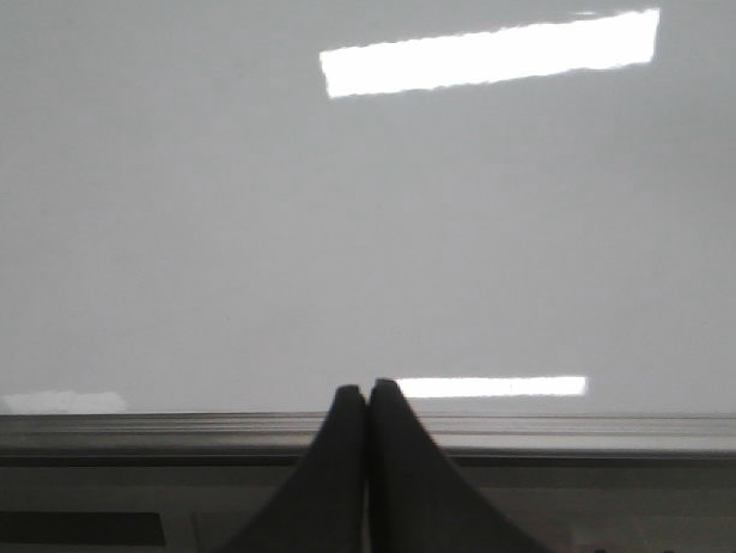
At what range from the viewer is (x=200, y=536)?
377 mm

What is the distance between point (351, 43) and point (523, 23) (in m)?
0.10

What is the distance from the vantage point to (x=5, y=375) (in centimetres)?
33.0

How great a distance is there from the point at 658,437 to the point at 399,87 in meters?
0.23

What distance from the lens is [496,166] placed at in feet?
1.05

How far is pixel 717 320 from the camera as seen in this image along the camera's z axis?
294mm

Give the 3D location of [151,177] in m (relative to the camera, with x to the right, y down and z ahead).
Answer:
(-0.127, -0.058, 0.344)

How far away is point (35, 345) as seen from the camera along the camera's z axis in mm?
331

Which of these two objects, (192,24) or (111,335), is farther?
(192,24)

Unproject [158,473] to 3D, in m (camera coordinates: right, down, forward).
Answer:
(-0.114, 0.107, 0.325)

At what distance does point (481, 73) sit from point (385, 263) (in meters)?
0.12

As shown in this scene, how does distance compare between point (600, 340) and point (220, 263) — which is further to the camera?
point (220, 263)

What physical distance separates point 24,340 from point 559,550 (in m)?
0.34

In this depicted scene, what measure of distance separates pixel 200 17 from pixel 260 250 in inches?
6.11

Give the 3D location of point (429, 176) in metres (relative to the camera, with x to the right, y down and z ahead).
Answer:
(0.034, -0.056, 0.325)

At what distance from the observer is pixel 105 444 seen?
0.31 m

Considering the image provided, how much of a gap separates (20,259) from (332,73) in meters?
0.21

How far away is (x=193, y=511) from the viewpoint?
0.36 metres

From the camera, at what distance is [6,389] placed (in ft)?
1.08

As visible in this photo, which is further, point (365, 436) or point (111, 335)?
point (111, 335)

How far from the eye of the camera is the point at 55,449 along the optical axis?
0.32 m

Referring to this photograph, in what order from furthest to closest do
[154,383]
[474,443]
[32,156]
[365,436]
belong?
1. [32,156]
2. [154,383]
3. [474,443]
4. [365,436]

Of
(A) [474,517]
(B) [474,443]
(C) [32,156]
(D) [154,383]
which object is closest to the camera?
(A) [474,517]
